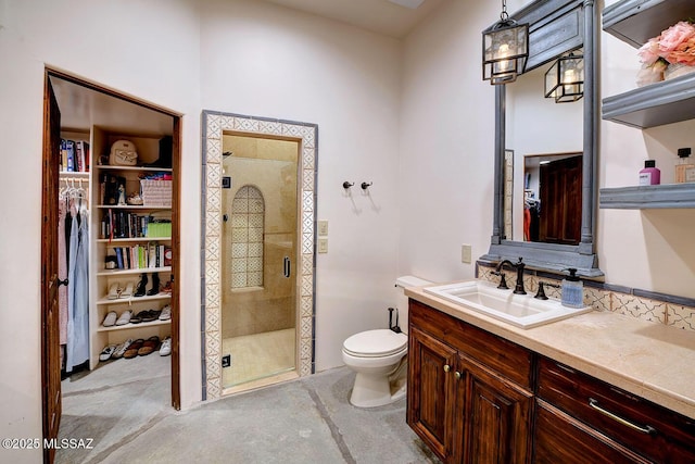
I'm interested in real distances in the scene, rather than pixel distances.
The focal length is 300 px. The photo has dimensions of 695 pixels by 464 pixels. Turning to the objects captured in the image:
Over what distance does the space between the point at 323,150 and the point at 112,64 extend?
1430mm

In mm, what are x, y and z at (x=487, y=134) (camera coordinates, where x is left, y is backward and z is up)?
(-921, -1990, 645)

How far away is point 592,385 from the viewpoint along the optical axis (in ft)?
3.02

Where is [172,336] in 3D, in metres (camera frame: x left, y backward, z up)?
(1.24, -2.13, -0.74)

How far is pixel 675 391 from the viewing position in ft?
2.47

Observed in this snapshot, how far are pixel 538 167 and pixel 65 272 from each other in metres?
3.68

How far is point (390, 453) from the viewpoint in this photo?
1752mm

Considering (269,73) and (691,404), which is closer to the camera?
(691,404)

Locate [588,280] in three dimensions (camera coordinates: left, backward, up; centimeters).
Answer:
(-116, -146, -24)

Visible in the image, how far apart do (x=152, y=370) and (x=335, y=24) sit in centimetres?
341

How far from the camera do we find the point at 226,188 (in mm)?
2523

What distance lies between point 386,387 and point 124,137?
3.48m

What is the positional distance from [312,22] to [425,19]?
943mm

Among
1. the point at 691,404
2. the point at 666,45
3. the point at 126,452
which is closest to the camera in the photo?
the point at 691,404

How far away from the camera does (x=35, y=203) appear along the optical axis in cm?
138

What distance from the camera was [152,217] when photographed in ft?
10.3

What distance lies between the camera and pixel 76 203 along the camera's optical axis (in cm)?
272

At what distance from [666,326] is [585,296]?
0.29 meters

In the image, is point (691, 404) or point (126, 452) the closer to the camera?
point (691, 404)

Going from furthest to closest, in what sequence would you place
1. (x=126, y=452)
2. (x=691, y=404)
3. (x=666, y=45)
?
(x=126, y=452)
(x=666, y=45)
(x=691, y=404)

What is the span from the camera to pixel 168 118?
8.55ft

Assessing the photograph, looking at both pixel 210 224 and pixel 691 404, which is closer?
pixel 691 404

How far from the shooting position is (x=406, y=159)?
277 cm
